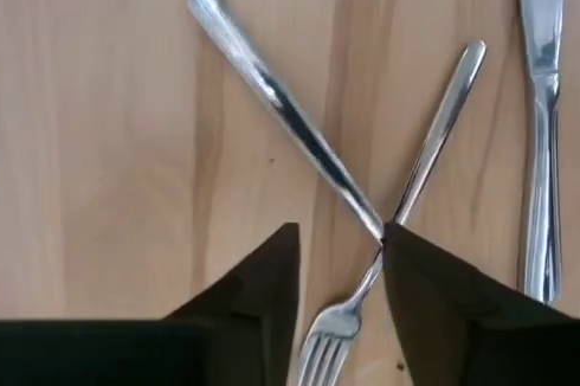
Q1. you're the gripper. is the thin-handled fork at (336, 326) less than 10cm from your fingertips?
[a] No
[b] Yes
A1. b

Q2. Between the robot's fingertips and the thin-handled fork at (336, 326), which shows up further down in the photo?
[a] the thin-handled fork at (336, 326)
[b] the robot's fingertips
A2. a

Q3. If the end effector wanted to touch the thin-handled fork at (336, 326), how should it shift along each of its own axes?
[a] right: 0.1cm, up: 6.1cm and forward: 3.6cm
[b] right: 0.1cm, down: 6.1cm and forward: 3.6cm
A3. b

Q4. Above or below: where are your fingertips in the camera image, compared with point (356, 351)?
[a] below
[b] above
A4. b

